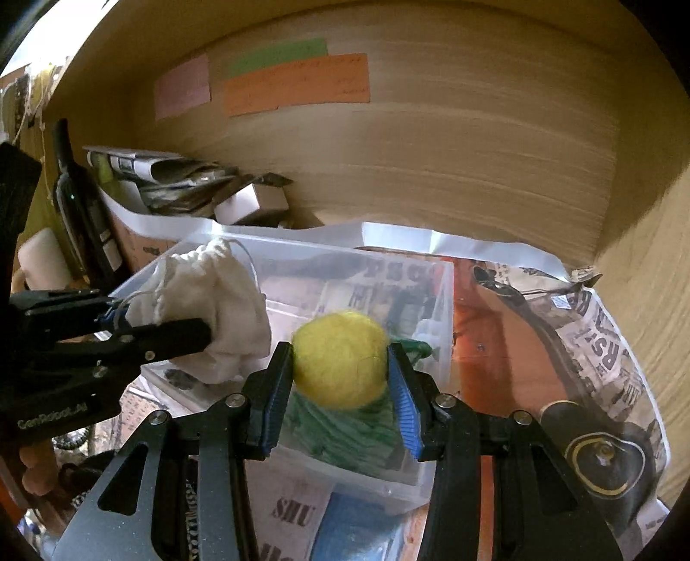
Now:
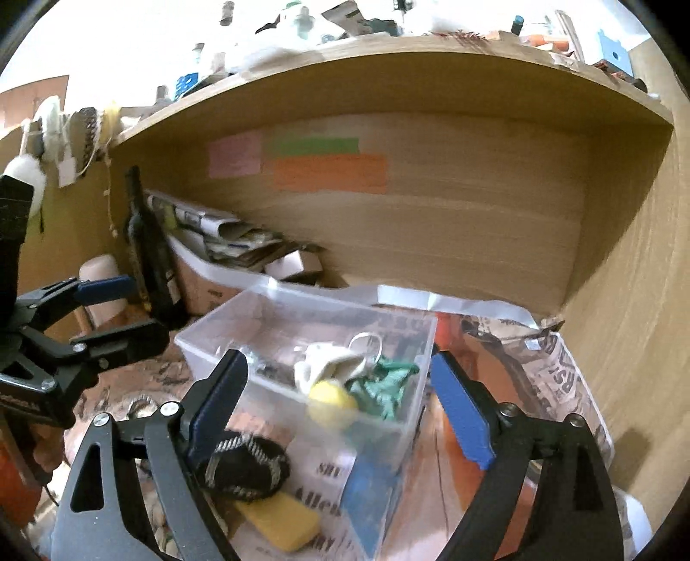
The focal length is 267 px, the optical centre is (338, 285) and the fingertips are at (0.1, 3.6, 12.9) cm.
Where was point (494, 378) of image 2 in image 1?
[528, 348]
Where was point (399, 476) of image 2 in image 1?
[400, 524]
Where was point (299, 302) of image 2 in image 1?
[253, 250]
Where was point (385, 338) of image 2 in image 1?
[374, 294]
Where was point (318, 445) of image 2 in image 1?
[273, 470]
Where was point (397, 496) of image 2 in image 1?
[396, 552]
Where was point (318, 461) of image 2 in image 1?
[275, 496]
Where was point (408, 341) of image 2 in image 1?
[406, 297]
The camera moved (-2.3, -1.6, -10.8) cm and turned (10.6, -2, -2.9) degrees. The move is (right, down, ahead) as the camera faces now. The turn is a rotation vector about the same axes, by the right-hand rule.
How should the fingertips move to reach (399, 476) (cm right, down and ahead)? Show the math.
Same point in image 1: (400, 524)
Lens distortion: too large to triangulate
Depth by eye ≈ 18.5 cm
Right of the camera ≈ 5.4 cm
Down from the camera ≈ 16.8 cm
From the fingertips = (right, down, depth) - fingertips = (5.4, 16.8, 18.5) - (0.1, 3.6, 12.9) = (5.3, 13.2, 5.6) cm
Would closing now pinch that exact spot? no
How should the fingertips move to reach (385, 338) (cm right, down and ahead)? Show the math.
Same point in image 1: (374, 294)
Lens distortion: small
With the camera's turn undone = (374, 294) rotated by (-10.6, 2, 2.9) degrees = (383, 347)
Disparity in y = 347 - 338 = 9 px, too small to triangulate
Depth by eye ≈ 37.5 cm
Right of the camera ≈ 6.8 cm
Down from the camera ≈ 7.7 cm
From the fingertips = (right, down, depth) - fingertips = (6.8, 7.7, 37.5) - (0.1, 3.6, 12.9) = (6.7, 4.1, 24.6) cm
Would closing now pinch that exact spot? no
